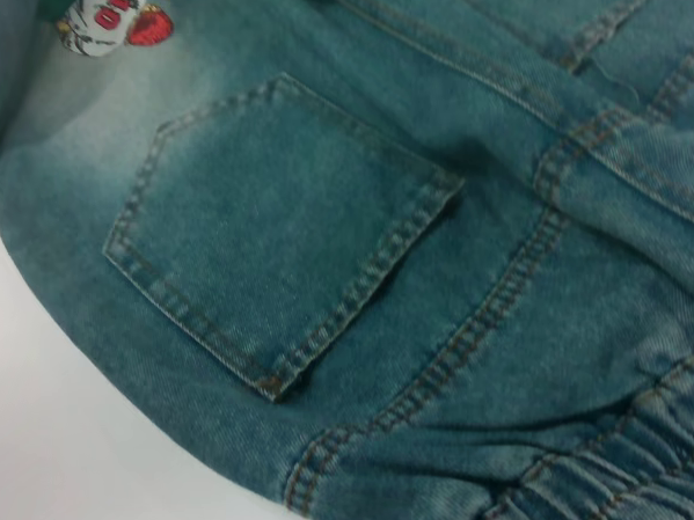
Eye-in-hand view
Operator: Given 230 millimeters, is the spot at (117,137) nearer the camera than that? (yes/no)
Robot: no
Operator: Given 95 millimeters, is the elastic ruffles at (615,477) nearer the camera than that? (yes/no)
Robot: no
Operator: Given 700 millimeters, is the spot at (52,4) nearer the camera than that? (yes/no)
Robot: yes
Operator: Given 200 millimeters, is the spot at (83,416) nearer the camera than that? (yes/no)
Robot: no
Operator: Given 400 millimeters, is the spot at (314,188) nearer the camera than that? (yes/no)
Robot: yes
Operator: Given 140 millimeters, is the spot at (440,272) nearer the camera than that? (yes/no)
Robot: no
